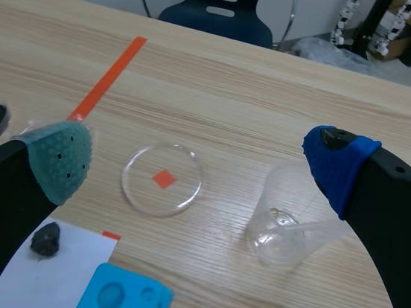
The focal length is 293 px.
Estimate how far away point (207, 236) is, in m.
0.31
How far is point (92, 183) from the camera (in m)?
0.33
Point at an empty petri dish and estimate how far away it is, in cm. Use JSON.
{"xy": [162, 178], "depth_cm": 34.0}
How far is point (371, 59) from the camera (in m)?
1.92
